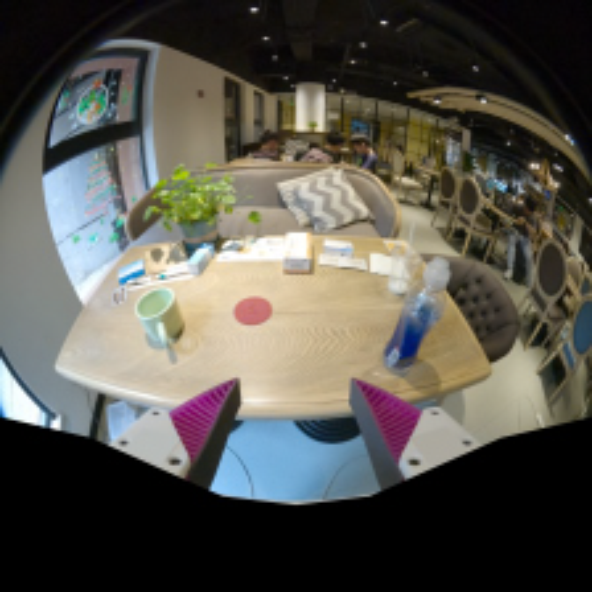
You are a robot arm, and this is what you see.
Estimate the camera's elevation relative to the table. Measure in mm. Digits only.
379
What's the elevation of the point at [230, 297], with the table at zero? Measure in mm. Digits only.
0
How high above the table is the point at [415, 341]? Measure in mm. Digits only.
98
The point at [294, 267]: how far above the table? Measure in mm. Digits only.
21
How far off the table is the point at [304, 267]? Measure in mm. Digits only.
23
